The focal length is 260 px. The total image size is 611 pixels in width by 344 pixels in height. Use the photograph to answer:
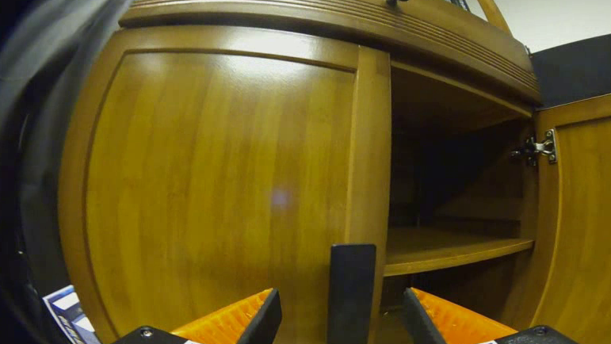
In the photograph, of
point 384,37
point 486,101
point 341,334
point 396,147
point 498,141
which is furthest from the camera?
point 396,147

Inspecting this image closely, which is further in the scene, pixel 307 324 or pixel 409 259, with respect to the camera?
pixel 409 259

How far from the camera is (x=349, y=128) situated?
18.4 centimetres

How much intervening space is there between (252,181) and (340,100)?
9.5cm

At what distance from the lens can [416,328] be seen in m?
0.100

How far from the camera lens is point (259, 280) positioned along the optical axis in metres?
0.159

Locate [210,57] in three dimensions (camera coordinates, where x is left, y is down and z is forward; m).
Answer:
(0.077, -0.100, 0.169)

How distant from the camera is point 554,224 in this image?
20.6 centimetres

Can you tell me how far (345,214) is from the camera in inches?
6.90

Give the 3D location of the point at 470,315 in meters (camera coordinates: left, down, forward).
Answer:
(-0.078, 0.082, 0.086)

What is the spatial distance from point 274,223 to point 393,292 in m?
0.516

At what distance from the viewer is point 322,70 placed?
185mm

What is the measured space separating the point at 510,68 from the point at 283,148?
0.326 m

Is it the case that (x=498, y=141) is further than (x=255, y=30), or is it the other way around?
(x=498, y=141)

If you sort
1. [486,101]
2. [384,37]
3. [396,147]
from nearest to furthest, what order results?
[384,37], [486,101], [396,147]

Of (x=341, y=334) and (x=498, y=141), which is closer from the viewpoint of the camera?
(x=341, y=334)

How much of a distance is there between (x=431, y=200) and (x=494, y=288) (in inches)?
10.53

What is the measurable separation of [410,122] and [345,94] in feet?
0.858

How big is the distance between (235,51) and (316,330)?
252 millimetres

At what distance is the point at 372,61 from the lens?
0.194 m

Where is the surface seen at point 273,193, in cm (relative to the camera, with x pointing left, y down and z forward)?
(2.1, 1.6, 16.8)

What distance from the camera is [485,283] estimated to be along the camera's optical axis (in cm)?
31.1

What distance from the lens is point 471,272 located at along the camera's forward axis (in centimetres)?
34.9
